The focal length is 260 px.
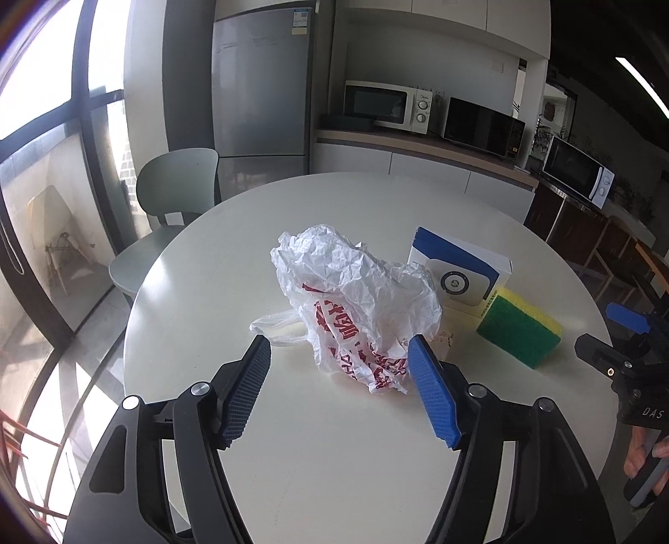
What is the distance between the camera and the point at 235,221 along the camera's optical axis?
16.35 inches

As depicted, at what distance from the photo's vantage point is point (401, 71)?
118.7 centimetres

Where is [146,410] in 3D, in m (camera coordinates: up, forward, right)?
(-0.045, 0.059, -0.064)

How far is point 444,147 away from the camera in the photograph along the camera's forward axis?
1053mm

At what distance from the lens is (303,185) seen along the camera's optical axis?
0.549 meters

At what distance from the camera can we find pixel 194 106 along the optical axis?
942 millimetres

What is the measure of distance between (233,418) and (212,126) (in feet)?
4.816

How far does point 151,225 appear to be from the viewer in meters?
1.331

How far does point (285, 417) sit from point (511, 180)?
136.1 centimetres

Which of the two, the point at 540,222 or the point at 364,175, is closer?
the point at 364,175

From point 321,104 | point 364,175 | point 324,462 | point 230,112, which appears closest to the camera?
point 324,462

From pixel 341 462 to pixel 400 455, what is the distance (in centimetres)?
4.7

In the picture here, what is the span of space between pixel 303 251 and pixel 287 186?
42.0 cm

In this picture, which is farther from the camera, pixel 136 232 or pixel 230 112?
pixel 136 232

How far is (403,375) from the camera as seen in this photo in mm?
185

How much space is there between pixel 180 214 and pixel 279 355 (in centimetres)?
118.8

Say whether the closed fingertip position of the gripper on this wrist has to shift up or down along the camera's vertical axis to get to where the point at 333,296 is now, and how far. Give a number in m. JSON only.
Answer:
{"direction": "up", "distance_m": 0.021}

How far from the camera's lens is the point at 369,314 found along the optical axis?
0.176 meters

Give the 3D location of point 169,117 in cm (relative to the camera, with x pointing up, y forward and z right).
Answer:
(78.8, 88.5, -83.7)

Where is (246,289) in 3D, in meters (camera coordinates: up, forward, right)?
(-0.015, 0.293, -0.111)

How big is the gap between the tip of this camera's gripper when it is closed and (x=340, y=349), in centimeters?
8.0

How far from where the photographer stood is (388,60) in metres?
1.153

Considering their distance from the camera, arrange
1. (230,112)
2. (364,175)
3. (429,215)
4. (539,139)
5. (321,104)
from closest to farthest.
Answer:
(429,215)
(364,175)
(230,112)
(321,104)
(539,139)

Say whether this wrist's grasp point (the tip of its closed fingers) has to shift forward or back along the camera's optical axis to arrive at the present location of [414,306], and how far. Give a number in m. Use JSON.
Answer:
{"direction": "forward", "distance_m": 0.042}

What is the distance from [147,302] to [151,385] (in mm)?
122

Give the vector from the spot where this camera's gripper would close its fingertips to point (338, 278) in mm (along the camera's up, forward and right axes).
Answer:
(34, 40, 0)

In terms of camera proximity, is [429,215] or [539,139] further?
[539,139]
